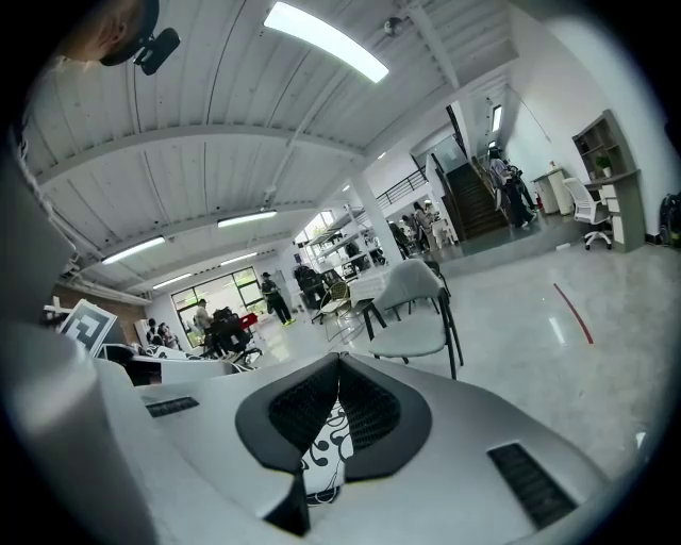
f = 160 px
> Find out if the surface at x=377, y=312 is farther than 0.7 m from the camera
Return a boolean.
true
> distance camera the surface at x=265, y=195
around 2.82 m
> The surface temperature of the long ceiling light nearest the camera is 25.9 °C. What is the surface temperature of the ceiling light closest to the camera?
Its surface temperature is 25.9 °C.
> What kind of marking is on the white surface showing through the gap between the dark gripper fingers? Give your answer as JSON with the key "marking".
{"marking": "black curly swirls"}
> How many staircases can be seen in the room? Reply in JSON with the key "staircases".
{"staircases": 1}
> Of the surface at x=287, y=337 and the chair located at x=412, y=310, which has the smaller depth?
the chair located at x=412, y=310
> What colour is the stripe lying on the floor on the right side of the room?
The stripe on the floor is red.
